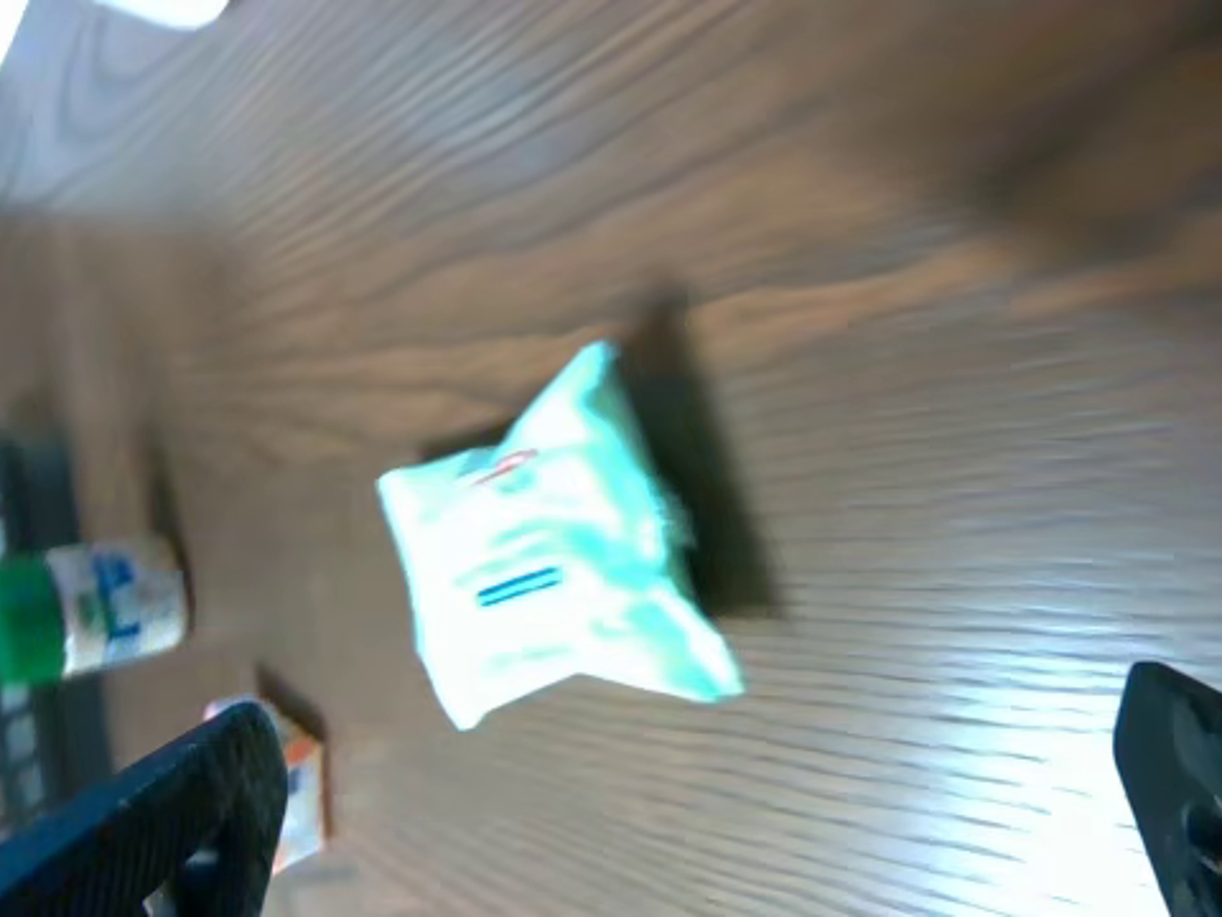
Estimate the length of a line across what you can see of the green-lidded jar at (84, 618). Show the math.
Physical size ≈ 6.6 cm
Edge pixels: (71, 545), (94, 668)
Size in the image = √((94 - 71)² + (668 - 545)²) = 125 px
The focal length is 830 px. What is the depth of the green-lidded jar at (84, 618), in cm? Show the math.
Depth = focal length × physical size / size in the image = 830 × 6.6 / 125 = 43.8 cm
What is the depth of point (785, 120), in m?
0.17
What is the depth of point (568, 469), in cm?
19.2
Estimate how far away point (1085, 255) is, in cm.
13.8
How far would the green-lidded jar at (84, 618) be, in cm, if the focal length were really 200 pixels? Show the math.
Depth = focal length × physical size / size in the image = 200 × 6.6 / 125 = 10.6 cm
